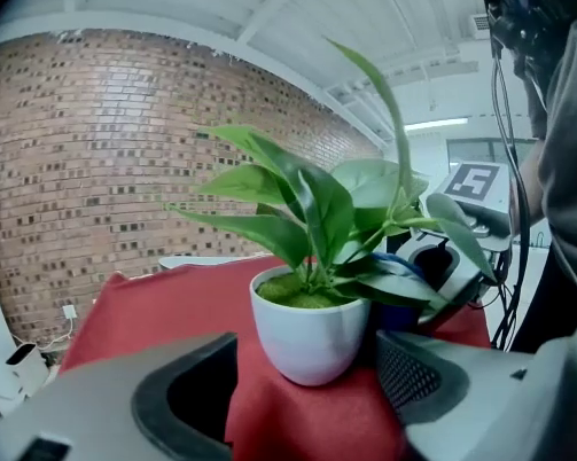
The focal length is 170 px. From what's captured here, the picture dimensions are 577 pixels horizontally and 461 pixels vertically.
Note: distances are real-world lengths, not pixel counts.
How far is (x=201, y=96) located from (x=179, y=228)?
1224 millimetres

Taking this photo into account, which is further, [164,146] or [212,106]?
[212,106]

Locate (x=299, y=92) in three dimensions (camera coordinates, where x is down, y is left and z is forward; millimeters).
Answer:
(-1974, -117, 2161)

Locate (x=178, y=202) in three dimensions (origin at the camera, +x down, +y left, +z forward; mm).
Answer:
(-239, 902, 1333)

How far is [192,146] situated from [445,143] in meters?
5.278

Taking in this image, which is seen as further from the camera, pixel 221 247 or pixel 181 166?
pixel 221 247

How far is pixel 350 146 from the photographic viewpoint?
306.9 cm

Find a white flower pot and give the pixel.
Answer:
[310,328]

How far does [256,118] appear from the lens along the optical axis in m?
1.764

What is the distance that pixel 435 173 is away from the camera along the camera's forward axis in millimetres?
3434

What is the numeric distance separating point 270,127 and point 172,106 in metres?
1.035

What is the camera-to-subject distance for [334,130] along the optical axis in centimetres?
271.3

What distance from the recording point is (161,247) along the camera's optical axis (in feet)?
4.099

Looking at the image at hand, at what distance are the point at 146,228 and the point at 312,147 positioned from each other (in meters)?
2.178

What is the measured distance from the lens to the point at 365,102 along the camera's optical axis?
260.2 centimetres

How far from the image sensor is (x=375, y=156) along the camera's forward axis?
3.909m

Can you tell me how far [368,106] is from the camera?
8.802 ft
